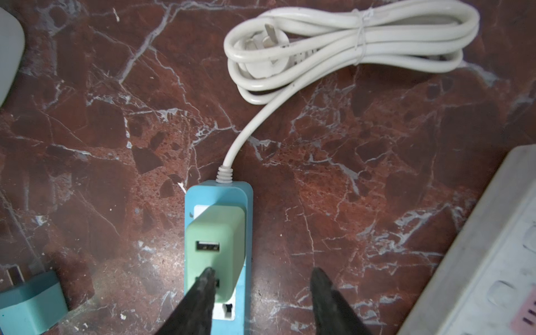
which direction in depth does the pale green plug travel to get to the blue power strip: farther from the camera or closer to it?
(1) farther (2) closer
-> 1
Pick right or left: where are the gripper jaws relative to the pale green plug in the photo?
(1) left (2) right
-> 2
